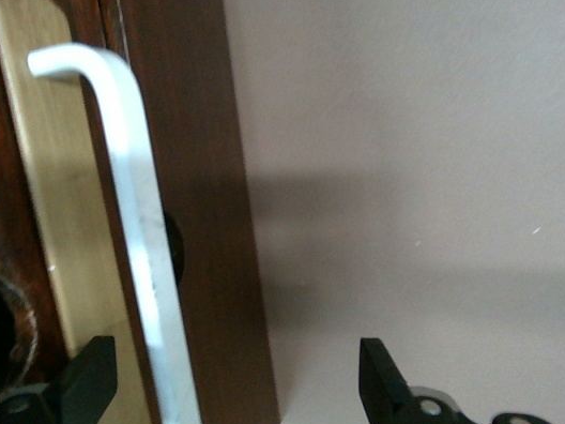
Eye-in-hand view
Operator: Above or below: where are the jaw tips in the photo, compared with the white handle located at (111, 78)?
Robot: below
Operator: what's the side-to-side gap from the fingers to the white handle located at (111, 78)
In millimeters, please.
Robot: left 35
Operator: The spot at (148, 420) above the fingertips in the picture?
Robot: no
